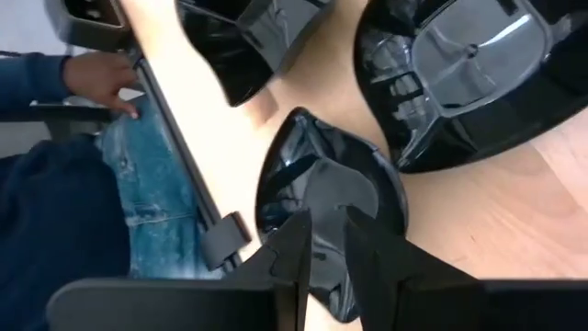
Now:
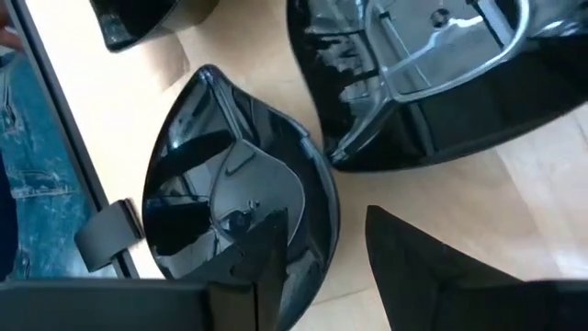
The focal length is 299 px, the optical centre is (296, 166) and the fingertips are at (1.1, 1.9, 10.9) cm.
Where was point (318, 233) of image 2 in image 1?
[390, 223]
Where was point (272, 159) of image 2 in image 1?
[349, 170]
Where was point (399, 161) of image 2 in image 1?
[450, 161]
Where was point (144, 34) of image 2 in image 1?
[254, 92]
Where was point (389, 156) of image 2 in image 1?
[441, 159]
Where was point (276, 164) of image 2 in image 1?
[352, 173]
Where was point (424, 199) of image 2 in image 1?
[477, 190]
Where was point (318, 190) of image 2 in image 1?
[389, 190]
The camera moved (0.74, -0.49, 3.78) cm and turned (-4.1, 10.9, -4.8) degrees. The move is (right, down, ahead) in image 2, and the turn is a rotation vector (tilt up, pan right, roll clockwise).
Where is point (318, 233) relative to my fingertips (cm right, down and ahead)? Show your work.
In image 1: (390, 223)
Lens distortion: small
Corrected for the turn = (390, 223) rotated by (4.1, -10.9, 4.8) degrees = (326, 204)
Shift in y = 204 - 233 = -29 px
Pixels from centre = 204 - 166 = 38 px
Depth = (focal length * move down - pixels from centre * move ahead) / shift = (299 * (-0.49) - 38 * 3.78) / (-29) = (-146.51 - 143.64) / (-29) = -290.15 / (-29) = 10.0 cm
Right of the camera = (x - centre x) * depth / focal length = (318 - 296) * 10.0 / 299 = 0.7 cm
Down from the camera = (y - centre y) * depth / focal length = (233 - 166) * 10.0 / 299 = 2.2 cm
From the fingertips = (right, down, depth) - fingertips = (0.7, 2.2, 10.0) - (1.1, 1.9, 10.9) = (-0.4, 0.3, -0.9) cm
Between the fingers? yes
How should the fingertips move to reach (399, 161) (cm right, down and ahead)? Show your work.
In image 1: (450, 161)
Lens distortion: small, but the point shifts too little to triangulate reliably
Depth ≈ 9.2 cm
Right of the camera = (x - centre x) * depth / focal length = (399 - 296) * 9.2 / 299 = 3.2 cm
Down from the camera = (y - centre y) * depth / focal length = (161 - 166) * 9.2 / 299 = -0.2 cm
From the fingertips = (right, down, depth) - fingertips = (3.2, -0.2, 9.2) - (1.1, 1.9, 10.9) = (2.1, -2.1, -1.7) cm
Between the fingers? no
